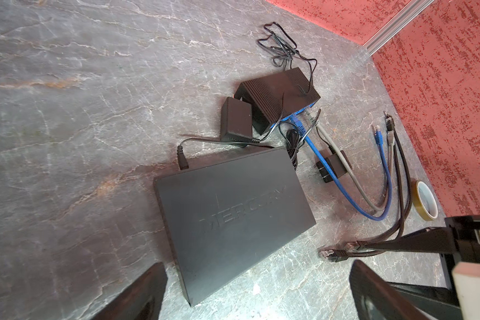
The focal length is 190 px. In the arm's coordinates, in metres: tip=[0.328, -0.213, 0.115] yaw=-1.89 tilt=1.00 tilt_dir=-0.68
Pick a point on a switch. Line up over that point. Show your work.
Switch: pixel (233, 213)
Where the gripper would land: (209, 268)
Error right in the picture: about 0.019 m
Error up in the picture: about 0.045 m
Picture right, in the arm's axes = (cos(yaw), sin(yaw)) = (cos(-1.89), sin(-1.89)) = (-0.314, -0.949)
Picture up, in the arm's axes = (-sin(yaw), cos(yaw)) = (0.949, -0.314)
Move = error right * picture right + error up * picture up = 0.019 * (-0.314, -0.949) + 0.045 * (0.949, -0.314) = (0.037, -0.032) m
Goal = tip + move = (0.328, -0.213) + (0.037, -0.032) = (0.365, -0.245) m
Length of the move = sqrt(0.037^2 + (-0.032)^2) = 0.049 m
Lined up before the move (within 0.02 m)? 0.049 >= 0.02, so no
